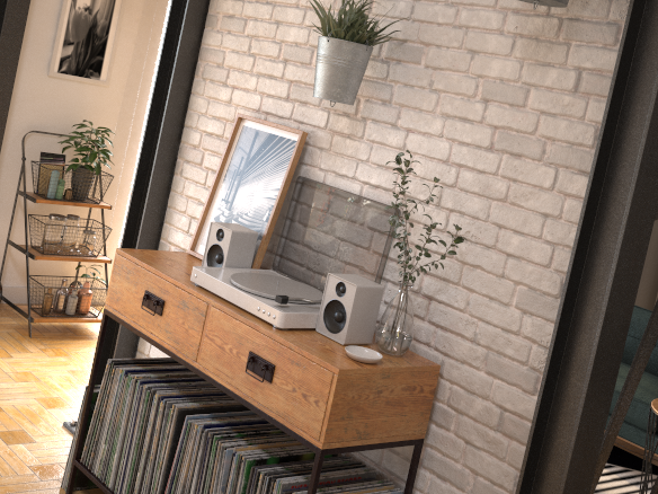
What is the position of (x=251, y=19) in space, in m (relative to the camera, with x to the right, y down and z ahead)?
(-0.31, -0.91, 3.94)

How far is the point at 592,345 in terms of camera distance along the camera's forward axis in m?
2.71

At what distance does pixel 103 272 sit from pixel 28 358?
1.30m

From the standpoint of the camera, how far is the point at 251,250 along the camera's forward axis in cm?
358

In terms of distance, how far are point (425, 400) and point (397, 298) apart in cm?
32

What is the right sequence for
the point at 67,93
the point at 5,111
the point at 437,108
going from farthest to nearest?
the point at 67,93 → the point at 5,111 → the point at 437,108

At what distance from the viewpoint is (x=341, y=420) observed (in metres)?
2.87

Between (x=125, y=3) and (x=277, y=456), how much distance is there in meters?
3.76

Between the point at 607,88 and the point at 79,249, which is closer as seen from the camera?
the point at 607,88

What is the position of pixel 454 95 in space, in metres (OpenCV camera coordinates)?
(0.40, -0.48, 3.15)

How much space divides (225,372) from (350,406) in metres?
0.49

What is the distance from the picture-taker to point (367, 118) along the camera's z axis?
3.43m

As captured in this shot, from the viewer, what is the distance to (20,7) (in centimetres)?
548

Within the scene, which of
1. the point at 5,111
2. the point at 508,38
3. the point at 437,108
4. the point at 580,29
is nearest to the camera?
the point at 580,29

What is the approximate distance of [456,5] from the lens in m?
3.15

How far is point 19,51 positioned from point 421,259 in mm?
3322

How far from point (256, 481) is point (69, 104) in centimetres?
362

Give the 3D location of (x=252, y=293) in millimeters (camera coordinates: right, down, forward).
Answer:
(-244, 148, 3227)

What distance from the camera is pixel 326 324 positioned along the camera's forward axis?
10.3 ft

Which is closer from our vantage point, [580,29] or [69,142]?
[580,29]

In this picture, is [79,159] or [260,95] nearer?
[260,95]

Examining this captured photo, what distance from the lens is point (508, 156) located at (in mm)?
2983

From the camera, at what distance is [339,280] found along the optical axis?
10.2 ft
